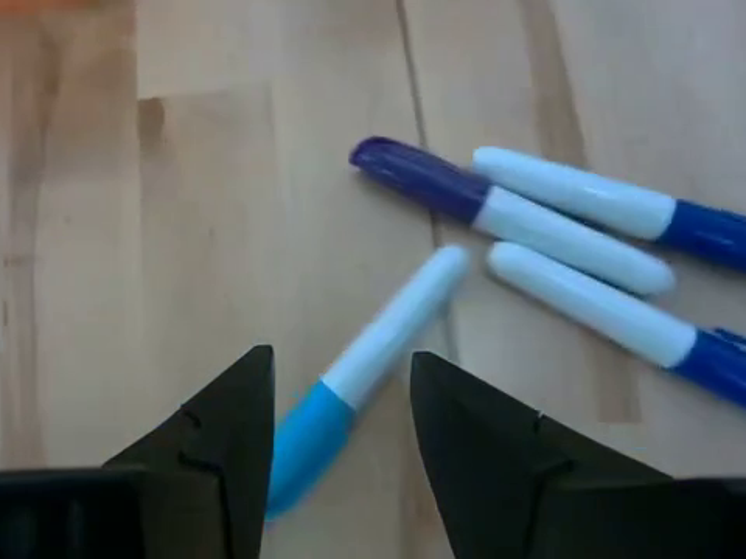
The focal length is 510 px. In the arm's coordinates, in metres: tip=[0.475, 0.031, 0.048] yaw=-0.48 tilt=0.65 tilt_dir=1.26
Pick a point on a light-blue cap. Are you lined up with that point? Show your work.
Light-blue cap: at (311, 441)
Going straight down, the gripper lands at: (353, 382)
Error right in the image ≈ -0.011 m
Error up in the image ≈ -0.015 m
Image right, in the arm's axes = (cos(yaw), sin(yaw)) = (cos(-0.48), sin(-0.48)) = (0.887, -0.462)
Image up, in the arm's axes = (-sin(yaw), cos(yaw)) = (0.462, 0.887)
Move = error right × image right + error up × image up = -0.011 × (0.887, -0.462) + (-0.015) × (0.462, 0.887) = (-0.017, -0.008) m
Goal = tip + move = (0.475, 0.031) + (-0.017, -0.008) = (0.458, 0.023) m
Distance to move = √((-0.017)² + (-0.008)²) = 0.019 m
Lined up (within 0.02 m)? 0.019 < 0.02, so yes
